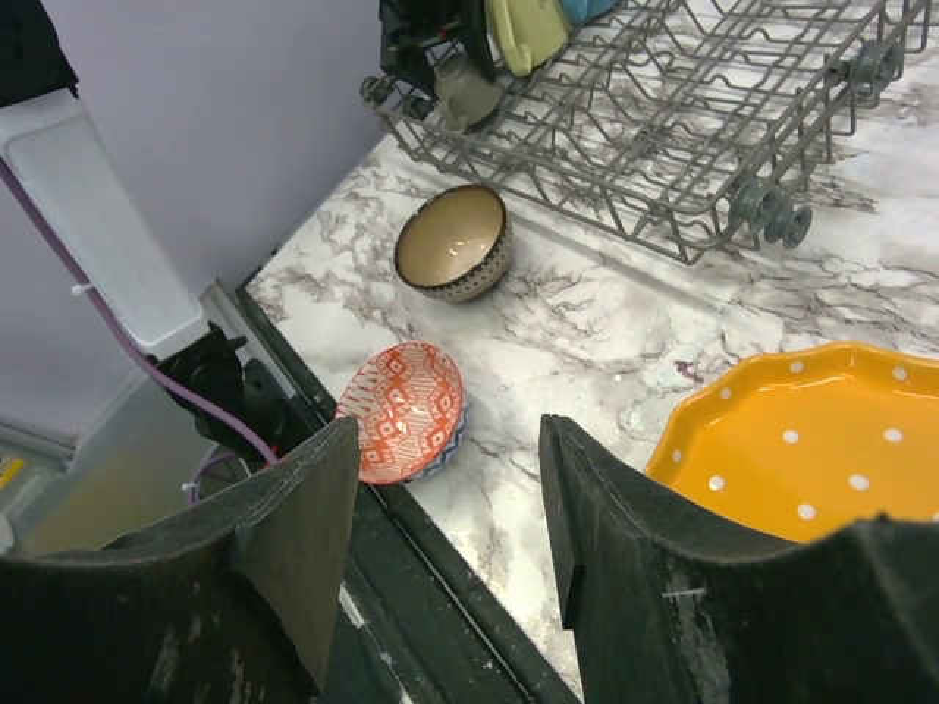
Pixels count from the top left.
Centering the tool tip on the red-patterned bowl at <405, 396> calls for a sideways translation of 0.052 m to the left.
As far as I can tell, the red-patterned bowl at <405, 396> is 0.495 m from the camera.
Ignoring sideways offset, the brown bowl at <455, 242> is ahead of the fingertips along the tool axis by 0.360 m.
